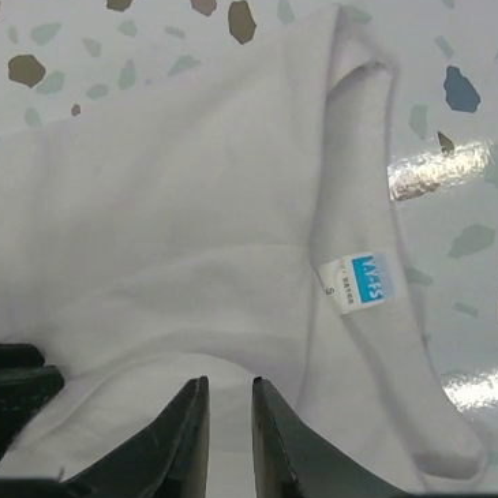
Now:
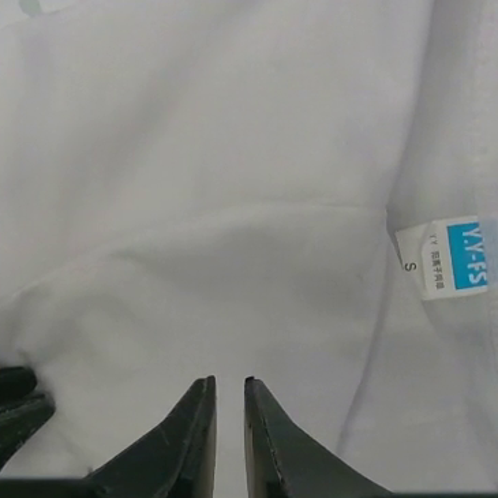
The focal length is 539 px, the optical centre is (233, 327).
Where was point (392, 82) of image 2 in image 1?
[303, 165]
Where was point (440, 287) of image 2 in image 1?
[350, 302]
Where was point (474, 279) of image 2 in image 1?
[373, 294]
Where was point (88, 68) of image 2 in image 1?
[83, 162]
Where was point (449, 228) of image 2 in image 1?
[353, 261]
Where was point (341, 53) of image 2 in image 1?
[268, 147]
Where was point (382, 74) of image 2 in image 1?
[296, 160]
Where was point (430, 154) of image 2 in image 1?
[334, 211]
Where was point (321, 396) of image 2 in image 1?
hidden
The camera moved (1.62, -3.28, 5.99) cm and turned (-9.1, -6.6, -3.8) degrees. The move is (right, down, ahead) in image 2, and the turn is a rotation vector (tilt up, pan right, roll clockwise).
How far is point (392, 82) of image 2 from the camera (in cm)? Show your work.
In image 1: (303, 165)
Lens distortion: small
With the camera's turn undone = (303, 165) rotated by (9.1, 6.6, 3.8) degrees = (389, 69)
Parallax in y = 69 - 82 = -13 px
Pixels from centre = 69 - 327 = -258 px
Depth = (focal length * move down - pixels from centre * move ahead) / parallax = (539 * (-3.28) - (-258) * 5.99) / (-13) = (-1767.92 - (-1545.42)) / (-13) = -222.5 / (-13) = 17.1 cm
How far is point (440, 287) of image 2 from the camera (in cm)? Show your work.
In image 1: (350, 302)
Lens distortion: small
With the camera's turn undone = (350, 302) rotated by (9.1, 6.6, 3.8) degrees = (425, 223)
Parallax in y = 223 - 287 = -64 px
Pixels from centre = 223 - 327 = -104 px
Depth = (focal length * move down - pixels from centre * move ahead) / parallax = (539 * (-3.28) - (-104) * 5.99) / (-64) = (-1767.92 - (-622.96)) / (-64) = -1144.96 / (-64) = 17.9 cm
